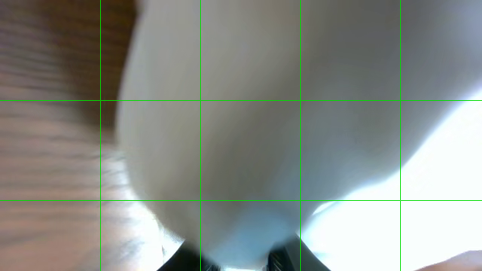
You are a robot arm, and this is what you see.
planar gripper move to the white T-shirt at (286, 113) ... Right by 2.1 centimetres, up by 3.2 centimetres.
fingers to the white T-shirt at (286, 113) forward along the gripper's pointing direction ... 3.4 centimetres.
